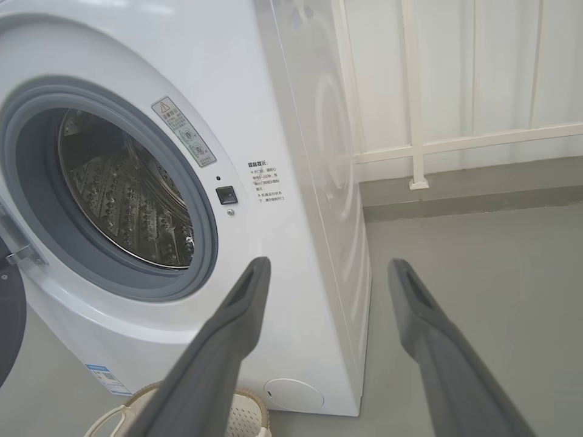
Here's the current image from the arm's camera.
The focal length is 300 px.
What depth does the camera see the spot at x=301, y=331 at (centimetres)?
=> roughly 43.6 centimetres
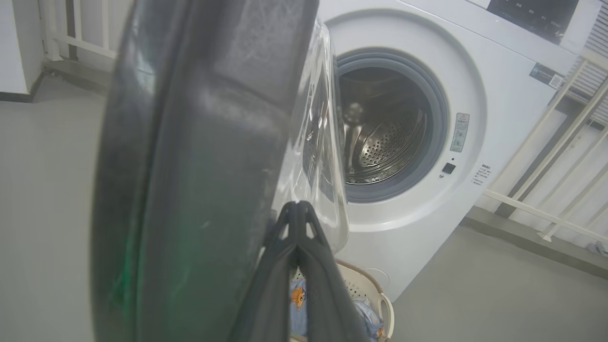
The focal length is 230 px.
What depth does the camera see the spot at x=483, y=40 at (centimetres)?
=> roughly 40.8 centimetres
